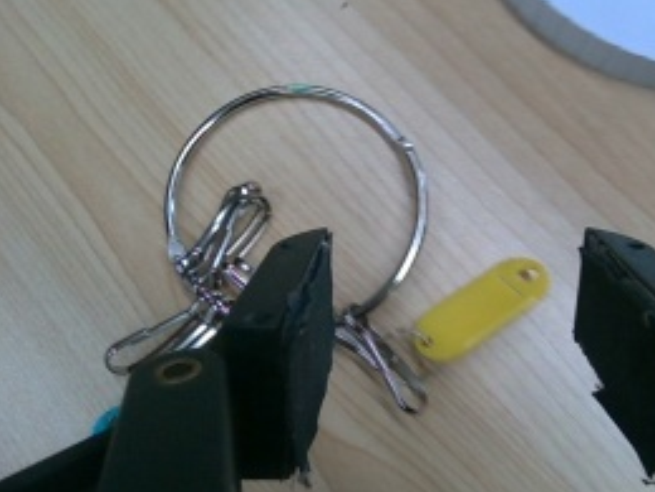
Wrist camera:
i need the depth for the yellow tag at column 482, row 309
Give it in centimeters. 17.1 cm
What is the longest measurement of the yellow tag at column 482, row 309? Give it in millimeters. 48 mm
